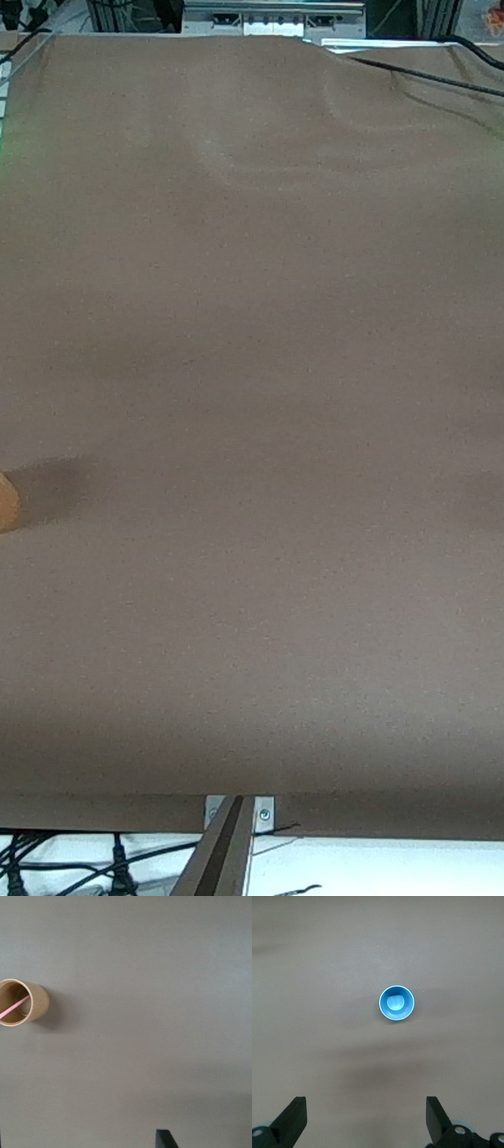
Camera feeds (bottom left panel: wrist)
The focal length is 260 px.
From the jaws, how far left or right is the tan cup at 39,1002 in inches? Tell me briefly.
Around 3.8 inches to the left.
Determine if the end effector, advanced 30 inches along its pointing direction, would still be short of the tan cup at 39,1002. Yes or no?
no
In the tool frame, what's the up-or-down component of the offset to the tan cup at 39,1002 from the tool axis in inches? Tell me briefly.
A correction of 3.6 inches up.
